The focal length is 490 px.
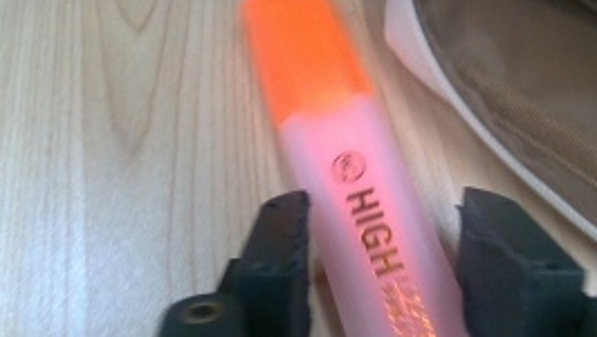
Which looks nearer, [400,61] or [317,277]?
[317,277]

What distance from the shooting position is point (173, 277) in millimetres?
110

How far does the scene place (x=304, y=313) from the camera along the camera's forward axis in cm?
7.6

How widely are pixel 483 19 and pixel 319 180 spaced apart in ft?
0.213

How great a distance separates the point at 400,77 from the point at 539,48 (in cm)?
3.5

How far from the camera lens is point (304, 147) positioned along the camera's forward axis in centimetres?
9.8

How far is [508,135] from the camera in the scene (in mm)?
106

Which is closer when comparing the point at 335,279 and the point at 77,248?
the point at 335,279

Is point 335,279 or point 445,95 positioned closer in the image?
point 335,279

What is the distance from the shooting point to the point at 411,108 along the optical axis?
12.3 cm

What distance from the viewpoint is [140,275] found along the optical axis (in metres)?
0.112

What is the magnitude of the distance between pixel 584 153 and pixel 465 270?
0.046 m

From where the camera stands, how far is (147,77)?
135 mm

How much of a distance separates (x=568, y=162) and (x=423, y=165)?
0.107ft

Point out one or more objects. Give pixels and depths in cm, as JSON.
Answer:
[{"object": "orange highlighter", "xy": [362, 228], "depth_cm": 8.6}]

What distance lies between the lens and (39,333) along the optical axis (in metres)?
0.108

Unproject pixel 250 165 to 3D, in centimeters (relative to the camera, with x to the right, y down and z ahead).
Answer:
(-1.1, -0.1, 12.1)

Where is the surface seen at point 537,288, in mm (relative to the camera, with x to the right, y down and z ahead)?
(33, 17, 64)
